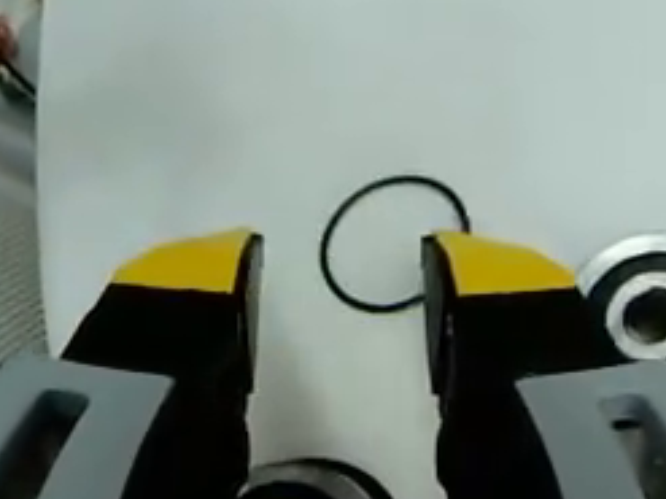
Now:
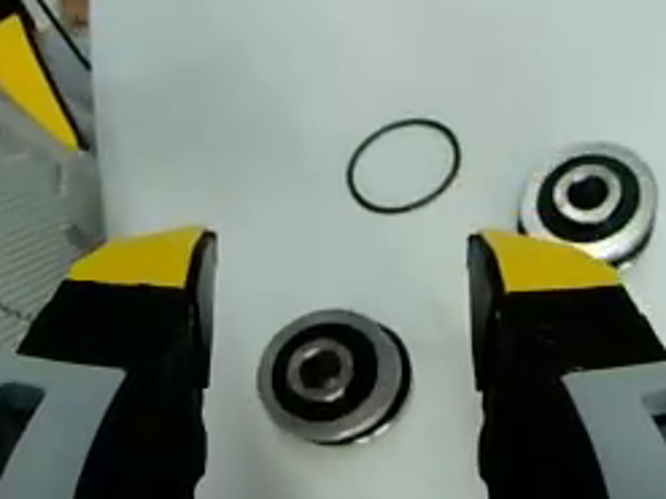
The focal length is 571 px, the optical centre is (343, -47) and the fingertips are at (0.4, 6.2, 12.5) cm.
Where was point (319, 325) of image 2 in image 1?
[279, 482]
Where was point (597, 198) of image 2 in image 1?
out of view
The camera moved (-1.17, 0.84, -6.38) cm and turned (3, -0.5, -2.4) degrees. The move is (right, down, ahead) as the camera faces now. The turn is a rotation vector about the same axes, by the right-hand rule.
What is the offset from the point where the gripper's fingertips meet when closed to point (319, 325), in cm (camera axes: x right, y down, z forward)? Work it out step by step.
Match in image 1: (279, 482)
Lens distortion: too large to triangulate
Depth ≈ 14.0 cm
Right of the camera ≈ -0.7 cm
Down from the camera ≈ 10.7 cm
From the fingertips = (right, down, depth) − fingertips = (-0.7, 10.7, 14.0) − (0.4, 6.2, 12.5) = (-1.1, 4.5, 1.5) cm
Between the fingers? no
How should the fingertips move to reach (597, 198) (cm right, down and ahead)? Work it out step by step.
Match in image 1: out of view, so can't triangulate
Depth ≈ 14.2 cm
Right of the camera ≈ 7.3 cm
Down from the camera ≈ 7.0 cm
From the fingertips = (right, down, depth) − fingertips = (7.3, 7.0, 14.2) − (0.4, 6.2, 12.5) = (6.9, 0.8, 1.7) cm
Between the fingers? no
